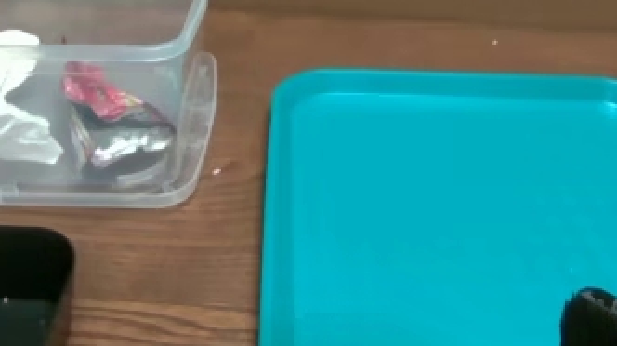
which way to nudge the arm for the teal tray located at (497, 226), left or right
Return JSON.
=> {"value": "right"}
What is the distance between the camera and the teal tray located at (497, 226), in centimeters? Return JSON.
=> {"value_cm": 35.4}
